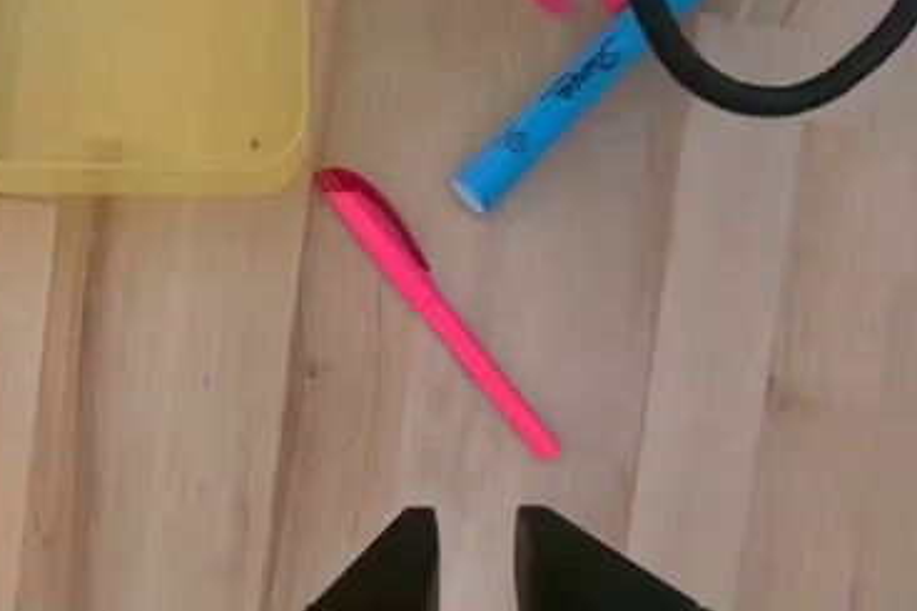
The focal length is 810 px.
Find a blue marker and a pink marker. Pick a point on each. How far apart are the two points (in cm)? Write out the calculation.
Blue marker: at (614, 53), depth ≈ 29.1 cm
Pink marker: at (360, 203), depth ≈ 29.8 cm
Offset across the image ≈ 10.6 cm
Depth offset = 29.8 - 29.1 = 0.7 cm
Straight-line distance = sqrt(offset across the image^2 + depth offset^2) = sqrt(10.6^2 + 0.7^2) = 10.6 cm
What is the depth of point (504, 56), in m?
0.31
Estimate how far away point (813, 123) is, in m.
0.31
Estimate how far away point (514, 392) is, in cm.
30.7
